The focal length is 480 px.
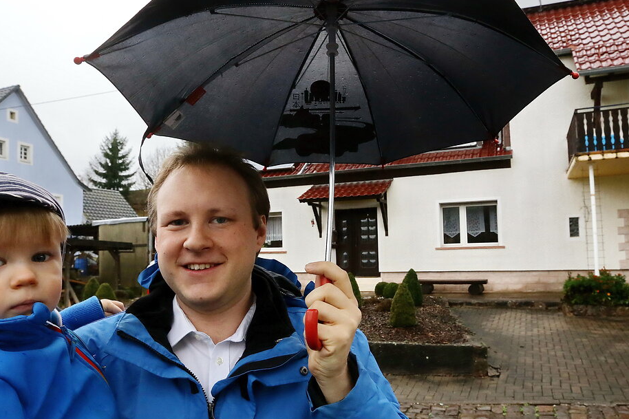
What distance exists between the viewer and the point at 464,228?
14912mm

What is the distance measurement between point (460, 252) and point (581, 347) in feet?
21.8

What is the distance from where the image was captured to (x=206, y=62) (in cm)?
174

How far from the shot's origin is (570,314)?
35.2 feet

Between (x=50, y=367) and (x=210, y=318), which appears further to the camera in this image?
(x=210, y=318)

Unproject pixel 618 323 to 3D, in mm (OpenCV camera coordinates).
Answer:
(6420, 2395, 9615)

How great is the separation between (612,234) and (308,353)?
561 inches

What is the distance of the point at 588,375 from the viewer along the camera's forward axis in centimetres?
655

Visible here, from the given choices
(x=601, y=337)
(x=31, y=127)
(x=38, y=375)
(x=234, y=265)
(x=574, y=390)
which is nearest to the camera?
(x=38, y=375)

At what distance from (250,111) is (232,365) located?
3.16 ft

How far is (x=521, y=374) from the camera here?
675 cm

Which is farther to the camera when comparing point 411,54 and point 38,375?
point 411,54

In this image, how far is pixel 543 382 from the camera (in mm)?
6360

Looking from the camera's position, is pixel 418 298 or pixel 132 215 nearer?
pixel 418 298

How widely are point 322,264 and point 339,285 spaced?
3.0 inches

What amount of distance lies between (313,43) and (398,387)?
19.3ft

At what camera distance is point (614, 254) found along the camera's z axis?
12659mm

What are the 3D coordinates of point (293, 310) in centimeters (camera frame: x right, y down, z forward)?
(-6, 33, 155)

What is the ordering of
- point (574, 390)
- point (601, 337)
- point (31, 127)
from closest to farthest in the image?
point (574, 390) < point (601, 337) < point (31, 127)

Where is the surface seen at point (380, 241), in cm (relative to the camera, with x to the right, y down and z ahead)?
(224, 108, 1581)

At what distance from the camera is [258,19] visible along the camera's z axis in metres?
1.66

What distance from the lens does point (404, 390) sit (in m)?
6.48

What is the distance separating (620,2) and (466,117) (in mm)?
17741
